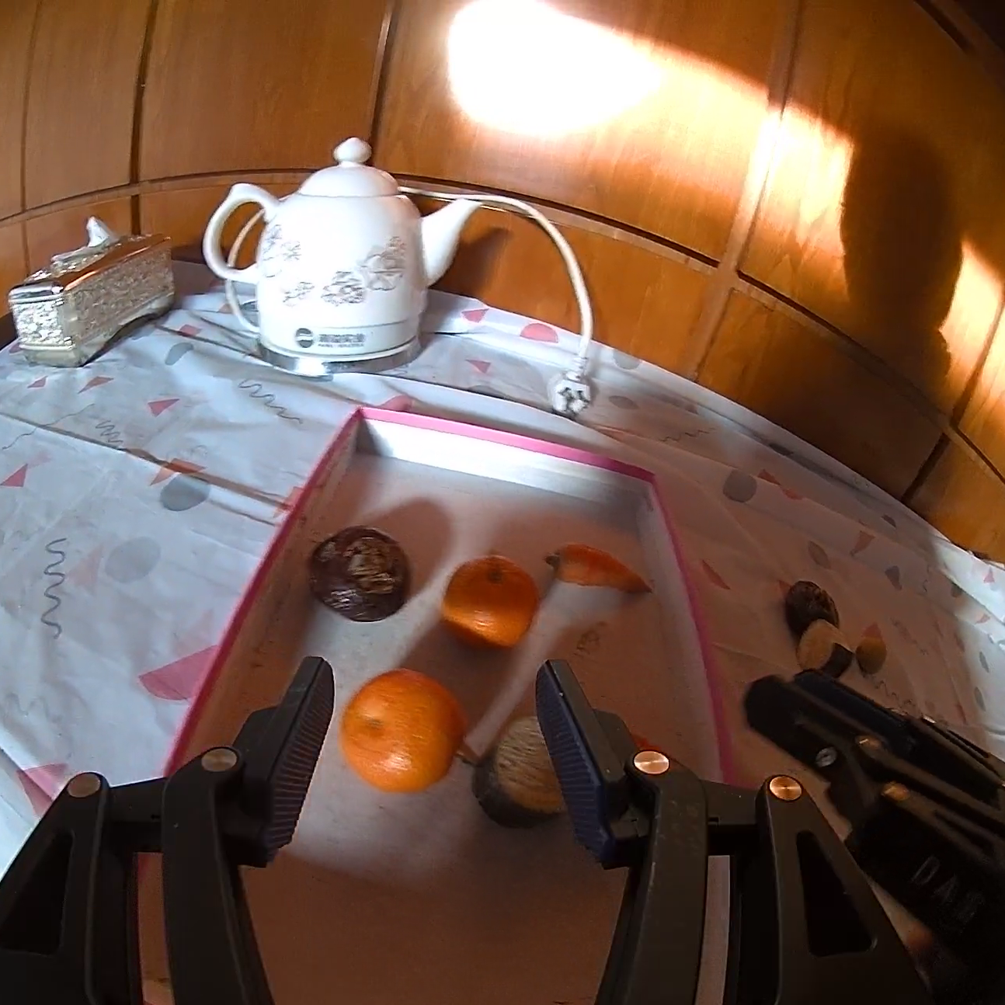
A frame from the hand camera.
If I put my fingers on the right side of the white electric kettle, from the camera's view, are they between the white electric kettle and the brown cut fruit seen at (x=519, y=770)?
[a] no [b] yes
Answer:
b
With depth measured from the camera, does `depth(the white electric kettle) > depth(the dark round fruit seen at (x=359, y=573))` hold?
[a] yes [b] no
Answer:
a
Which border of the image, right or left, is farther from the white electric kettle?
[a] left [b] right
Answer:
b
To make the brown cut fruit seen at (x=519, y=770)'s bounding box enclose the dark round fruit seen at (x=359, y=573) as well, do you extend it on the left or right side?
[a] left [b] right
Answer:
a
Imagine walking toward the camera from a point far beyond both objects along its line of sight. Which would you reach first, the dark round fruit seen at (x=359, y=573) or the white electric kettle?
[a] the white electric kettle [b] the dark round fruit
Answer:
a
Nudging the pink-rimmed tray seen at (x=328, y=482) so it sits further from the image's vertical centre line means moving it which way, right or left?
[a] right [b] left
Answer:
b
